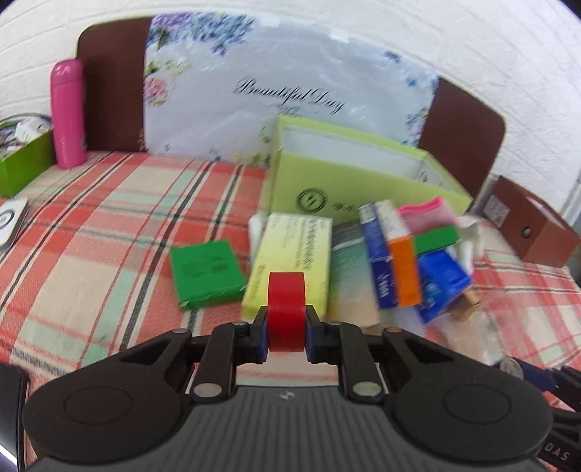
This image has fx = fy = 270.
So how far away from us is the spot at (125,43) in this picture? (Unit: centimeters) Approximately 28.5 cm
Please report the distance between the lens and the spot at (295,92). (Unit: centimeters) Approximately 36.8 cm
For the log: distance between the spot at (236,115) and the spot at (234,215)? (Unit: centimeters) Approximately 18.7 cm
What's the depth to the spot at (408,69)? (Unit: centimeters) Approximately 33.5 cm
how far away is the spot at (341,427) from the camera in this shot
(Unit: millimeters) Approximately 47 mm
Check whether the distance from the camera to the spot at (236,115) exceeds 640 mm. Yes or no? No
